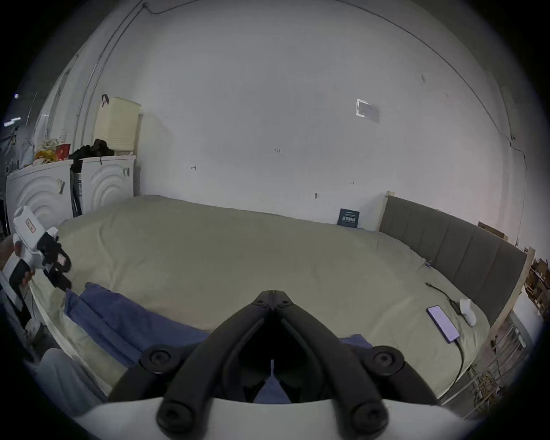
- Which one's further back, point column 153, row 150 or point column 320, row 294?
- Point column 153, row 150
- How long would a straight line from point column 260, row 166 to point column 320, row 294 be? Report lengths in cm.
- About 97.3 centimetres
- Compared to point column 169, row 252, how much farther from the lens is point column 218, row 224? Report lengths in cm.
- About 33.8 centimetres
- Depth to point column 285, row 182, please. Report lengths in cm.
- About 116.6 centimetres
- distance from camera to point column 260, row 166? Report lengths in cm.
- About 114.0 centimetres
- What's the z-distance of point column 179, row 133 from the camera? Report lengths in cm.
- About 106.9 centimetres
